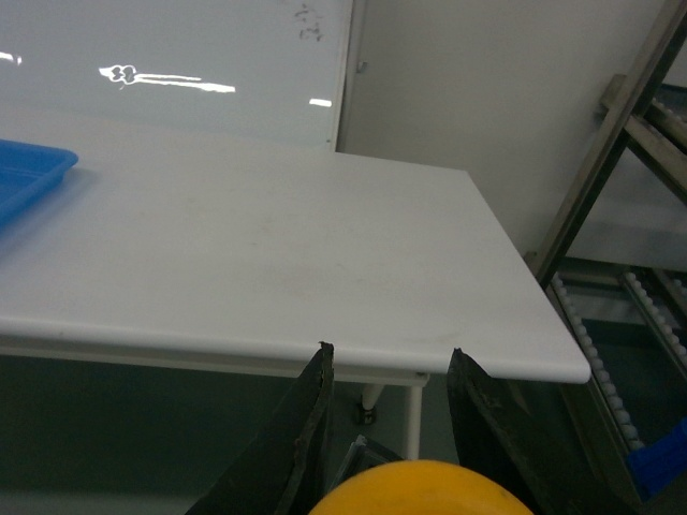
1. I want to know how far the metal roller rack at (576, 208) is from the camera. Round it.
41 inches.
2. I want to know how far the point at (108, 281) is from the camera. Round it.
16 inches.
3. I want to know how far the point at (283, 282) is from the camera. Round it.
18 inches.
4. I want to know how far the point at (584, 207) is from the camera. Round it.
41 inches.
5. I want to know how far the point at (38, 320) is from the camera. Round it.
14 inches.
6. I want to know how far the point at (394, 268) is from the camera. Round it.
20 inches.
